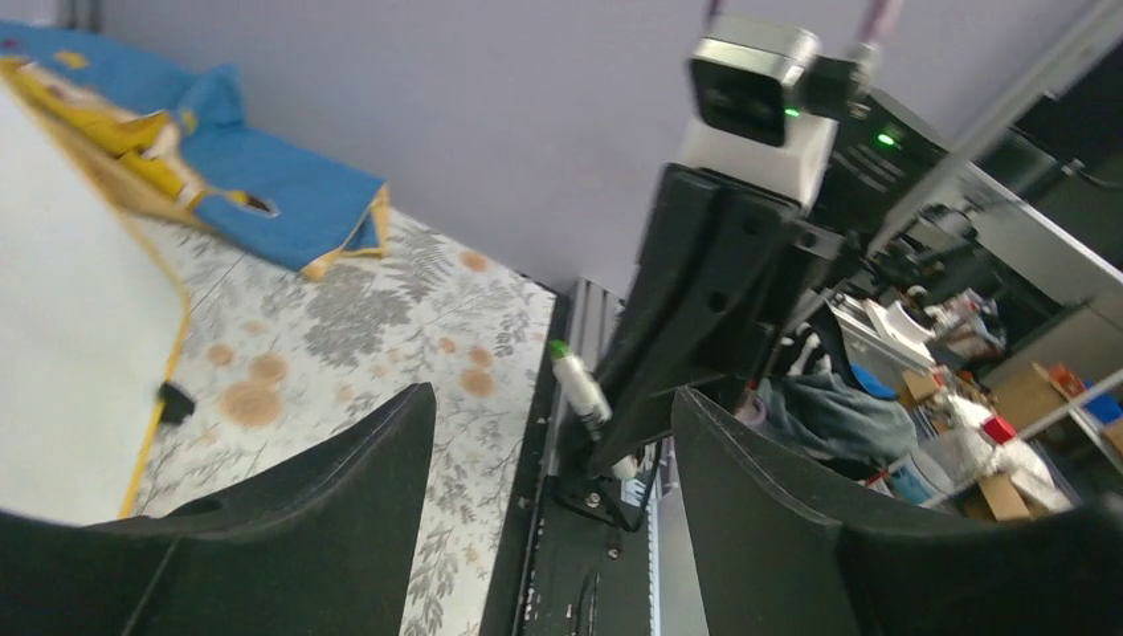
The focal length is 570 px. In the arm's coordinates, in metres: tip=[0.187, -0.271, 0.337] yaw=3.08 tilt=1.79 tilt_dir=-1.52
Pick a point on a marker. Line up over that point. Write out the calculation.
Marker: at (583, 391)
Spot straight below the gripper: below the picture
Gap right in the picture ≈ 0.020 m
Gap up in the picture ≈ 0.031 m
Picture right, in the arm's axes = (cos(yaw), sin(yaw)) = (cos(3.08), sin(3.08)) = (-0.998, 0.062)
Picture up, in the arm's axes = (-sin(yaw), cos(yaw)) = (-0.062, -0.998)
Move = gap right × picture right + gap up × picture up = 0.020 × (-0.998, 0.062) + 0.031 × (-0.062, -0.998) = (-0.022, -0.030) m
New position = tip + move = (0.187, -0.271) + (-0.022, -0.030) = (0.165, -0.301) m
Distance to move = √((-0.022)² + (-0.030)²) = 0.037 m
Lined up already (within 0.02 m)? 0.037 ≥ 0.02, so no
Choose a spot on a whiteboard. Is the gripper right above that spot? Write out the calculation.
Whiteboard: at (92, 298)
Spot straight below the gripper: below the picture
Gap right in the picture ≈ -0.222 m
Gap up in the picture ≈ 0.189 m
Picture right, in the arm's axes = (cos(yaw), sin(yaw)) = (cos(3.08), sin(3.08)) = (-0.998, 0.062)
Picture up, in the arm's axes = (-sin(yaw), cos(yaw)) = (-0.062, -0.998)
Move = gap right × picture right + gap up × picture up = -0.222 × (-0.998, 0.062) + 0.189 × (-0.062, -0.998) = (0.210, -0.202) m
New position = tip + move = (0.187, -0.271) + (0.210, -0.202) = (0.397, -0.473) m
Distance to move = √(0.210² + (-0.202)²) = 0.291 m
Lined up (within 0.02 m)? 0.291 ≥ 0.02, so no
